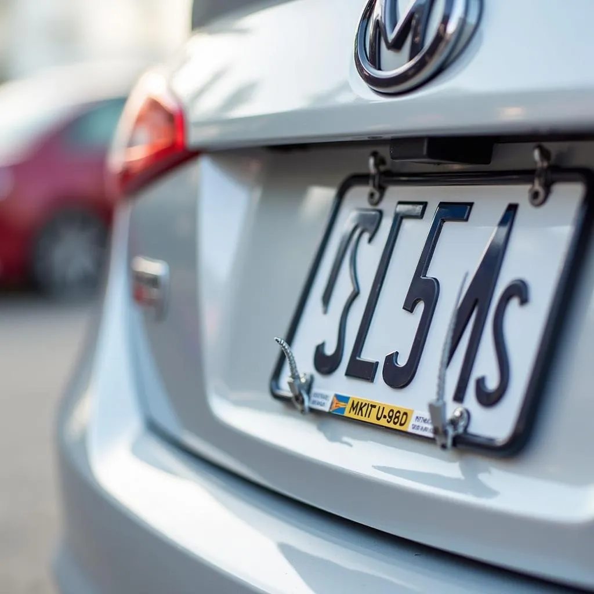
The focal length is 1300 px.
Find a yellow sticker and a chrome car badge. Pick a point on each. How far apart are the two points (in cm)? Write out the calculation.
Yellow sticker: at (372, 412), depth ≈ 157.0 cm
Chrome car badge: at (150, 283), depth ≈ 190.6 cm
Offset in the image plane ≈ 34.5 cm
Depth offset = 190.6 - 157.0 = 33.6 cm
Distance = √(offset in the image plane² + depth offset²) = √(34.5² + 33.6²) = 48.2 cm
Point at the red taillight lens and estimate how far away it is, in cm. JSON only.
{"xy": [147, 137], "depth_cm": 195.4}
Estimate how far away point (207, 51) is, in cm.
184.2
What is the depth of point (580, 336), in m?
1.424
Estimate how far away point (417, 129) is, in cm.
147.0
